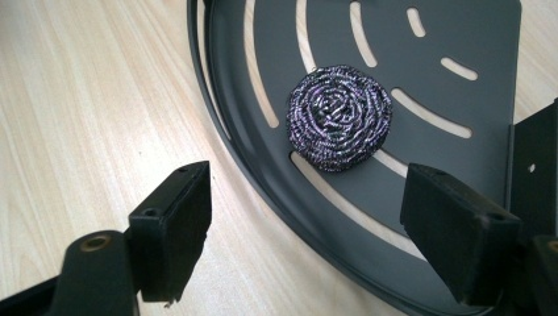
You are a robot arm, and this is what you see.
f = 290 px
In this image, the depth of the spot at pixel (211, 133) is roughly 203 mm.
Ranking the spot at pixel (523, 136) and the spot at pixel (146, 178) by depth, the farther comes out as the spot at pixel (146, 178).
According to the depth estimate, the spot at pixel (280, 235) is 181 mm from the camera.
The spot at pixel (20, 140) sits 221 mm from the camera.
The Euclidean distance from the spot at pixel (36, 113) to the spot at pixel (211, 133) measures 147 mm.
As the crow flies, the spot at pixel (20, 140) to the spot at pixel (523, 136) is 348 mm.
